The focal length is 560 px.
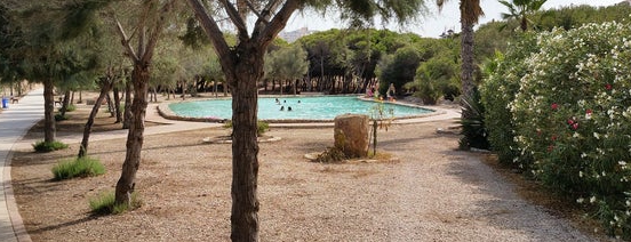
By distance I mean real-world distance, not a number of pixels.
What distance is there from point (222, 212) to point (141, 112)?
1813 mm

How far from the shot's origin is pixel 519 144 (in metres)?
8.91

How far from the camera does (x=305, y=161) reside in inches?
479

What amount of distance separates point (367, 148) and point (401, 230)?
632 cm

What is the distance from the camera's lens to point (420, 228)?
6376mm

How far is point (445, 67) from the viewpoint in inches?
1458

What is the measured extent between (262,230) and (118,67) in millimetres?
7906

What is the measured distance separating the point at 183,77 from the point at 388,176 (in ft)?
94.7

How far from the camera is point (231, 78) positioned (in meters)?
4.21

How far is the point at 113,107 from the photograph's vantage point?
96.1 feet

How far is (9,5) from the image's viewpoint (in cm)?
814

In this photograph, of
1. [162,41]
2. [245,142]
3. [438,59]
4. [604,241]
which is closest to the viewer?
[245,142]

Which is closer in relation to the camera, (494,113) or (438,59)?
(494,113)

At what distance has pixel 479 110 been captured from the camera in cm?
1397

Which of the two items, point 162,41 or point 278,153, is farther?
point 278,153

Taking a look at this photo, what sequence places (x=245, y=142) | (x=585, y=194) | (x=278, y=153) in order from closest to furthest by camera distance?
(x=245, y=142) < (x=585, y=194) < (x=278, y=153)

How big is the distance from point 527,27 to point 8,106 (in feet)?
106

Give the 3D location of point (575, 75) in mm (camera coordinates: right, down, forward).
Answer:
(3297, -572, 7191)

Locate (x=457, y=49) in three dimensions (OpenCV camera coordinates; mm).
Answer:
(11088, -5571, 44010)

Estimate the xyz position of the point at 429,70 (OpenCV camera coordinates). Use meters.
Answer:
(7.55, -3.38, 37.47)

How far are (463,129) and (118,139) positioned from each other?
1037cm

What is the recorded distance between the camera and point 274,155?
1318 centimetres

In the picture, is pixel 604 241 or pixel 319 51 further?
pixel 319 51
